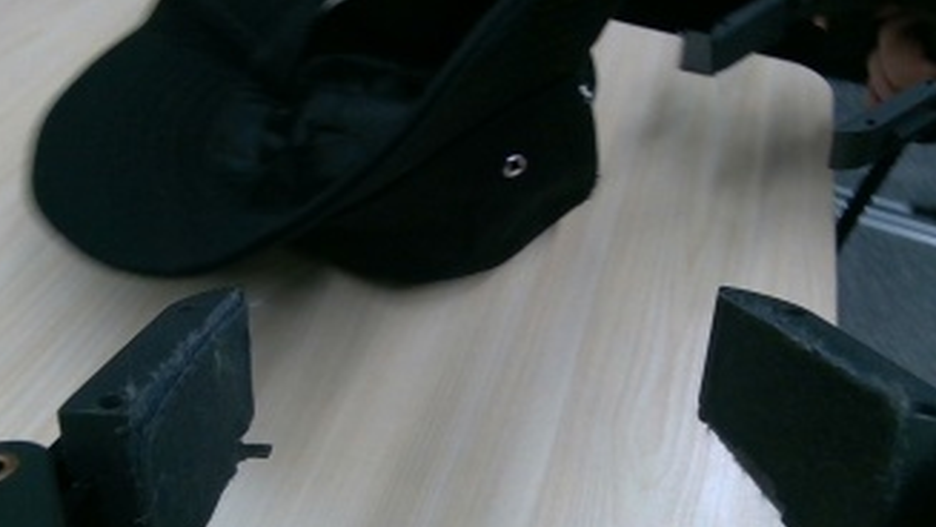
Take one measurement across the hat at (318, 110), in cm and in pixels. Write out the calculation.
Actual size ≈ 22.5 cm
Opposite edges: (50, 110), (588, 110)
Size in the image = 588 − 50 = 538 px
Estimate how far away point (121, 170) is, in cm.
25.9
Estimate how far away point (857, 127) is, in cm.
23.9
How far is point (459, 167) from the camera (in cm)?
21.9
